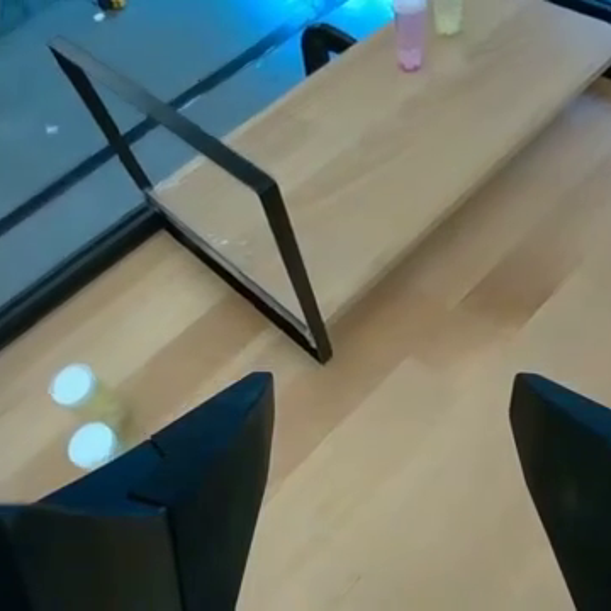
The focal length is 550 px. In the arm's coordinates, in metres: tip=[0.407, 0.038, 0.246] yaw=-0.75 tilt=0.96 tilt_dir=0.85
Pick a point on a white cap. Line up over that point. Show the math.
White cap: pixel (92, 443)
Where the gripper would land: (378, 594)
Offset right in the image ≈ -0.163 m
Offset up in the image ≈ 0.071 m
Image right, in the arm's axes = (cos(yaw), sin(yaw)) = (cos(-0.75), sin(-0.75)) = (0.732, -0.682)
Image up, in the arm's axes = (-sin(yaw), cos(yaw)) = (0.682, 0.732)
Move = offset right * image right + offset up * image up = -0.163 * (0.732, -0.682) + 0.071 * (0.682, 0.732) = (-0.071, 0.163) m
New position = tip + move = (0.407, 0.038) + (-0.071, 0.163) = (0.336, 0.201) m
Distance to move = sqrt((-0.071)^2 + 0.163^2) = 0.178 m
Lined up to begin with (within 0.02 m)? 0.178 >= 0.02, so no
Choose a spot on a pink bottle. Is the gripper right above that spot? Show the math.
Pink bottle: pixel (406, 26)
Where the gripper would land: (378, 594)
Offset right in the image ≈ 0.038 m
Offset up in the image ≈ 0.422 m
Image right, in the arm's axes = (cos(yaw), sin(yaw)) = (cos(-0.75), sin(-0.75)) = (0.732, -0.682)
Image up, in the arm's axes = (-sin(yaw), cos(yaw)) = (0.682, 0.732)
Move = offset right * image right + offset up * image up = 0.038 * (0.732, -0.682) + 0.422 * (0.682, 0.732) = (0.316, 0.283) m
New position = tip + move = (0.407, 0.038) + (0.316, 0.283) = (0.723, 0.321) m
Distance to move = sqrt(0.316^2 + 0.283^2) = 0.424 m
Lined up (within 0.02 m)? 0.424 >= 0.02, so no
